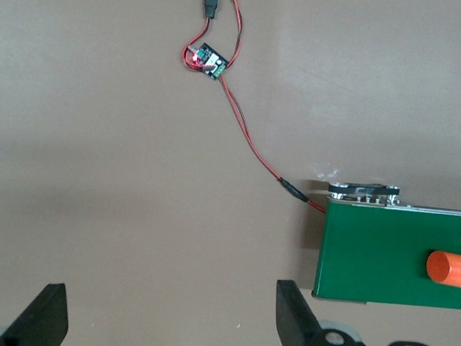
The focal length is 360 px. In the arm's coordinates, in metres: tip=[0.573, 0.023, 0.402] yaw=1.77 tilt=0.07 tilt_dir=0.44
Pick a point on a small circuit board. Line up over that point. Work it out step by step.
Small circuit board: pixel (209, 60)
Going straight down, the gripper lands at: (185, 155)
Gap right in the image ~ 0.040 m
Gap up in the image ~ 0.147 m
Image right, in the arm's axes = (cos(yaw), sin(yaw)) = (cos(1.77), sin(1.77)) = (-0.198, 0.980)
Image up, in the arm's axes = (-sin(yaw), cos(yaw)) = (-0.980, -0.198)
Move = gap right * image right + gap up * image up = 0.040 * (-0.198, 0.980) + 0.147 * (-0.980, -0.198) = (-0.152, 0.010) m
New position = tip + move = (0.573, 0.023) + (-0.152, 0.010) = (0.421, 0.033) m
Distance to move = sqrt((-0.152)**2 + 0.010**2) = 0.152 m
Already lined up (within 0.02 m)? 0.152 >= 0.02, so no
